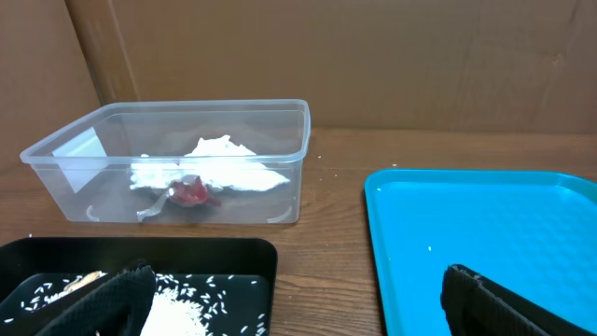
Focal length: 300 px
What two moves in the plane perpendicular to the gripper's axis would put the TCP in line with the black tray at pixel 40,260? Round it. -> left 0.26 m, then down 0.14 m
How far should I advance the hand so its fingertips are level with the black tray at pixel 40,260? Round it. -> approx. 0.16 m
